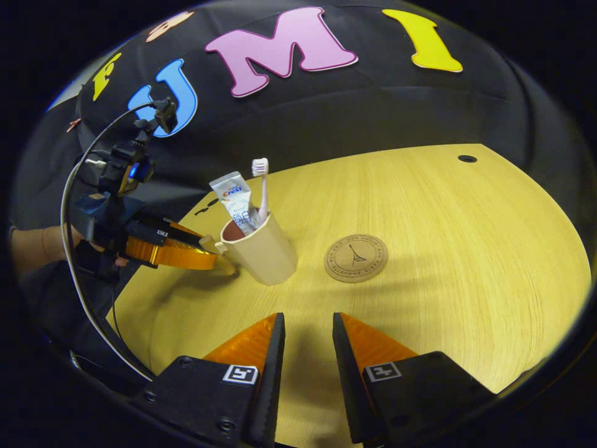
Operator: What distance separates the cup seen at (263,252) from the camera in centimetres? Answer in a sentence.
Robot: The camera is 25.6 cm from the cup seen at (263,252).
Operator: In terms of depth, which comes first from the camera: the coaster seen at (356,257) or pixel (346,228)? Answer in a sentence.
Robot: It's the coaster seen at (356,257).
Operator: How far is pixel (403,216) from where the picture was taken in centimetres? Tell me briefly.
Robot: About 30.7 cm from the camera.
Operator: How far is pixel (395,320) from me, looking through this camera in centimetres? Answer in a sentence.
Robot: I'd estimate 17.5 cm.
Operator: depth of pixel (198,102) relative to pixel (243,307), how much more
Report lengths in centimetres. Tell me briefly.
Robot: Roughly 18.9 cm.
Operator: Give the depth of pixel (334,182) relative to the camera. Report lengths in centimetres. Tell me briefly.
Robot: Approximately 50.1 cm.
Operator: What's the depth to pixel (237,374) in centimetres? Answer in a sentence.
Robot: The depth is 5.9 cm.
Operator: Based on this photo, what's the distance between the cup seen at (263,252) and pixel (403,216) in centimetres? Answer in a sentence.
Robot: They're about 23.8 cm apart.
